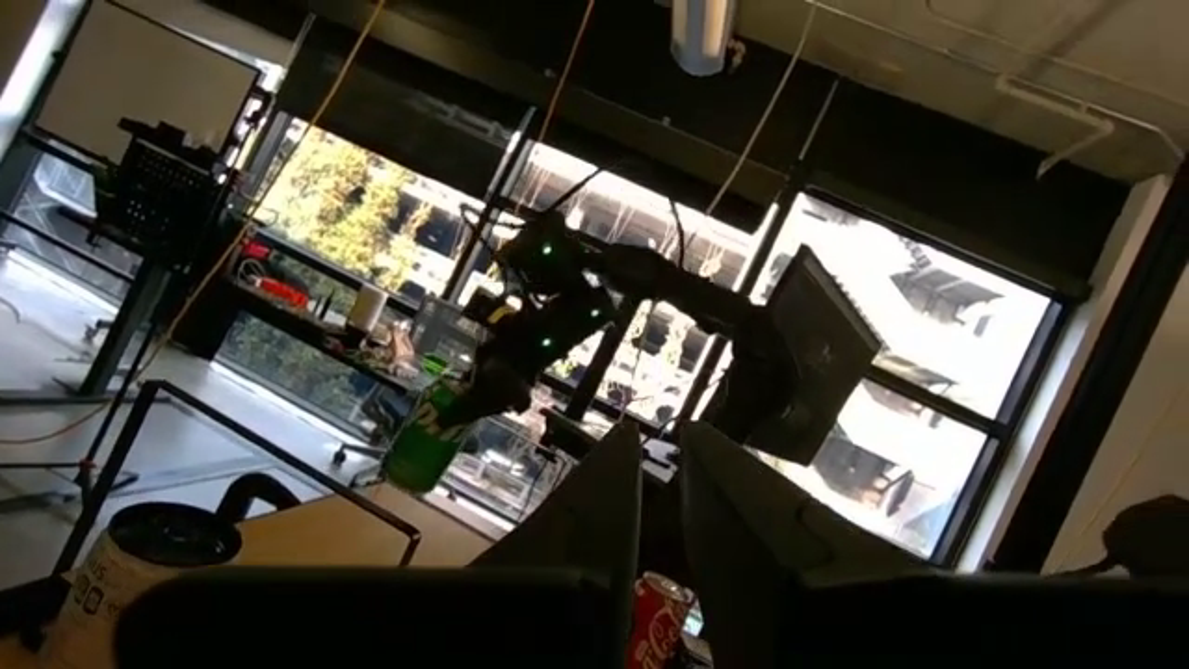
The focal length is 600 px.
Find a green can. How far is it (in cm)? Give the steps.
Position in the image: (428, 445)
Opposite edges: (405, 421), (455, 453)
Apparent span = sqrt((455 - 405)**2 + (453 - 421)**2) = 59 px
Physical span ~ 6.1 cm
Distance = focal length * physical span / apparent span = 600 * 6.1 / 59 = 62.0 cm
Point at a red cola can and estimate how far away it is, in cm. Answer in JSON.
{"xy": [662, 597], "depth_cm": 60.7}
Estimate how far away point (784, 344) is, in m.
0.746
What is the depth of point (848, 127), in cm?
294.3
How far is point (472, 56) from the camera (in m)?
3.241
